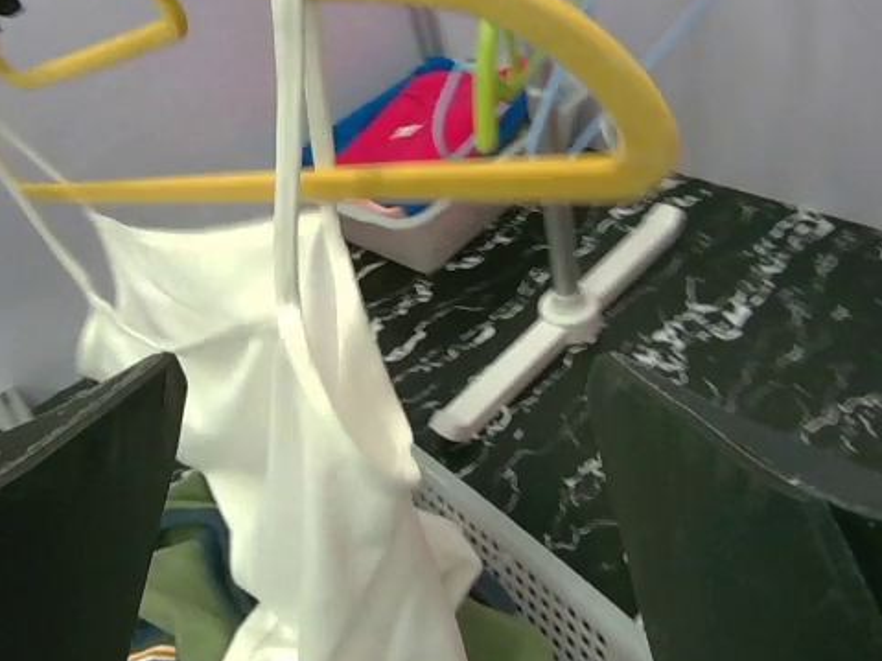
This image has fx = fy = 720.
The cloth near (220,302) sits 20.0 centimeters from the gripper's fingertips.
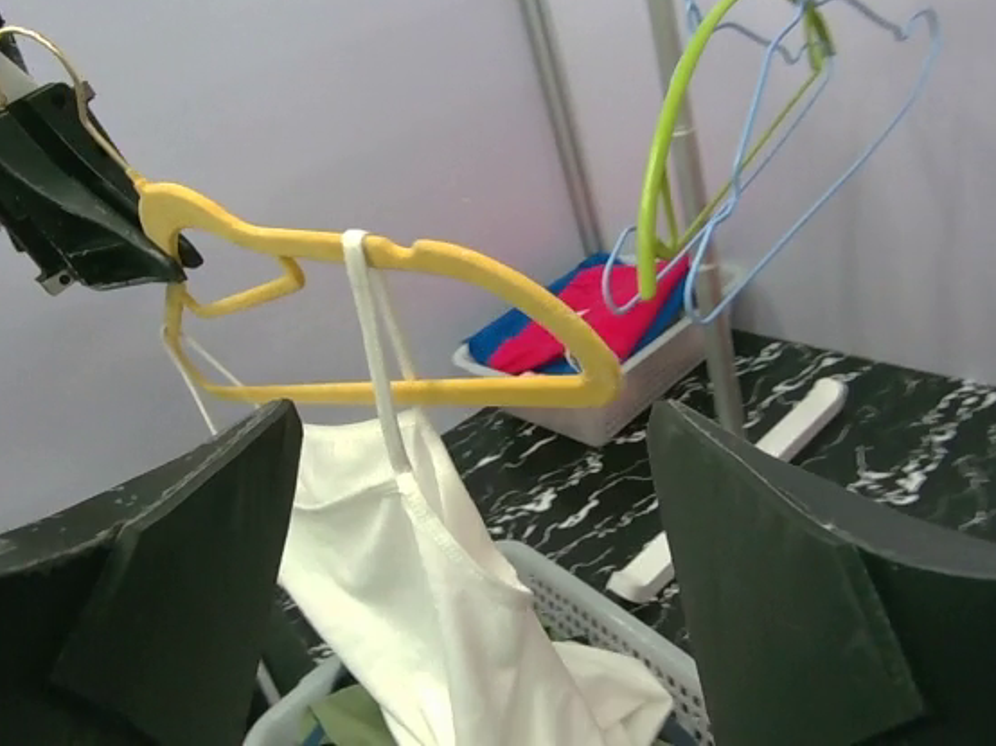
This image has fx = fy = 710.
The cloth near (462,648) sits 19.8 centimeters from the gripper's fingertips.
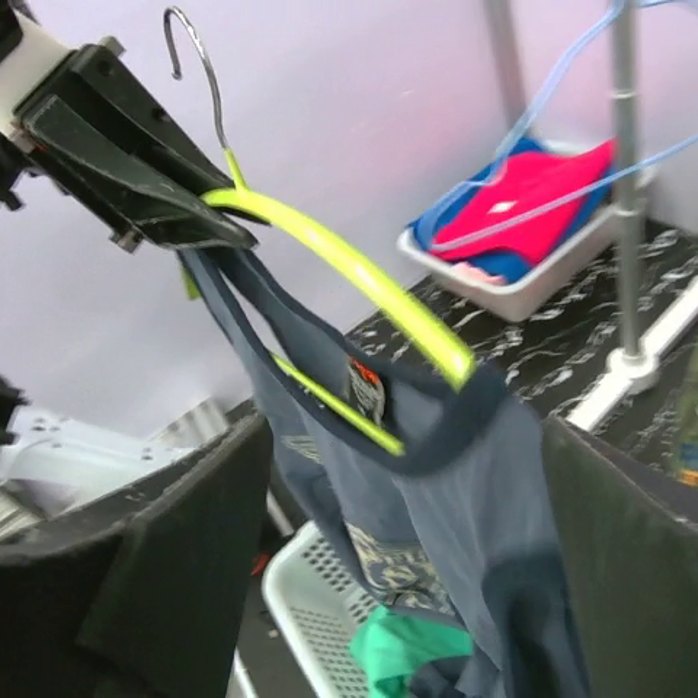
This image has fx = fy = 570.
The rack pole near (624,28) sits 43.5 centimeters from the gripper's fingertips.
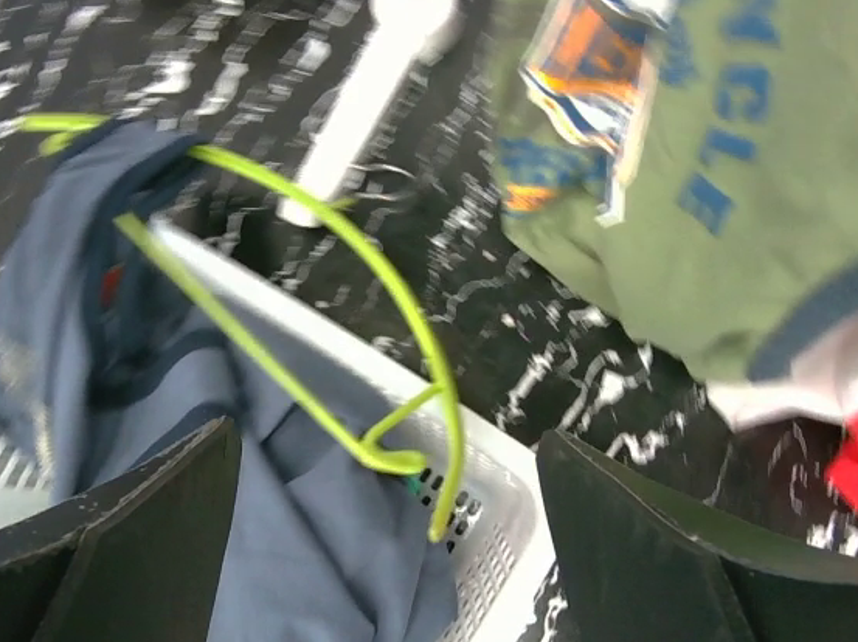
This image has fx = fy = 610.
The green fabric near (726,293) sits 16.9 centimeters from the gripper's fingertips.
